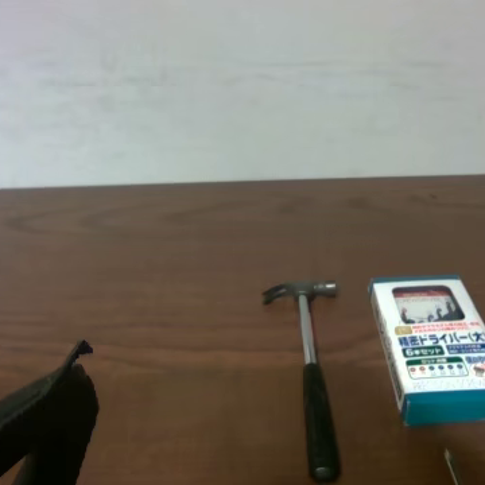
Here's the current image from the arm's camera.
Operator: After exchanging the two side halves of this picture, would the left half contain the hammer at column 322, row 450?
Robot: yes
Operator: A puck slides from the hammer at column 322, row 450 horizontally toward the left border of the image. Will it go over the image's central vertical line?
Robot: yes
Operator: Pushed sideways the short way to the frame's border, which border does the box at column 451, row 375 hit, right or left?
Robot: right
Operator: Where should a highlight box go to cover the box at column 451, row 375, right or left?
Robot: right
